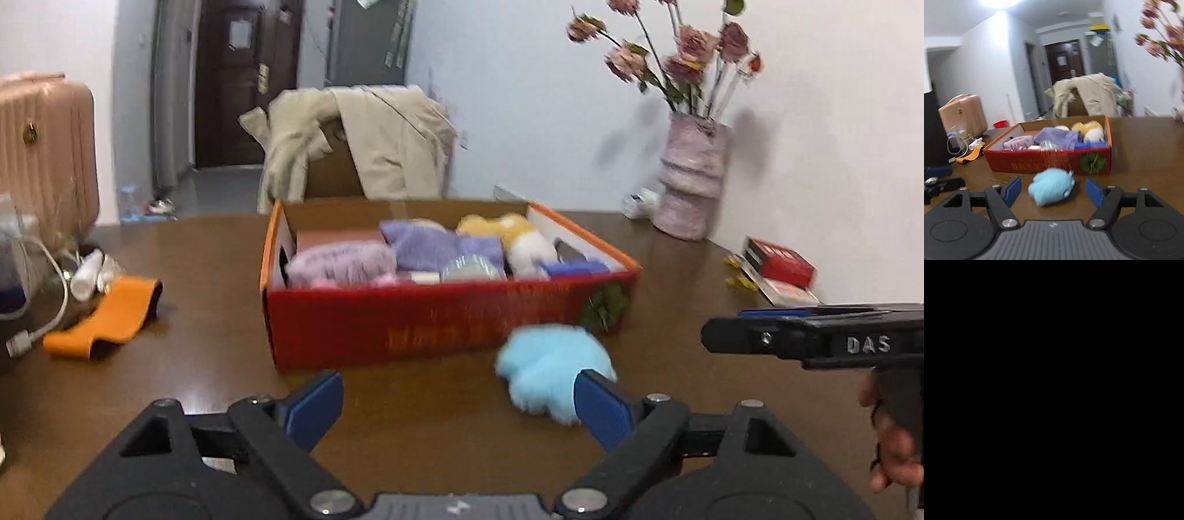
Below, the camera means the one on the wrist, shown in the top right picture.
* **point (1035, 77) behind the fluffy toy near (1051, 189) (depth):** 142.6 inches
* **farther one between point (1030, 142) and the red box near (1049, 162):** Point (1030, 142)
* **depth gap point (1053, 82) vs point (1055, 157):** 174.4 inches
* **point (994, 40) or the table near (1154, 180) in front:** The table near (1154, 180)
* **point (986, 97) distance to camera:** 119.0 inches
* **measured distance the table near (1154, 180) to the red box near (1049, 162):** 9.1 inches
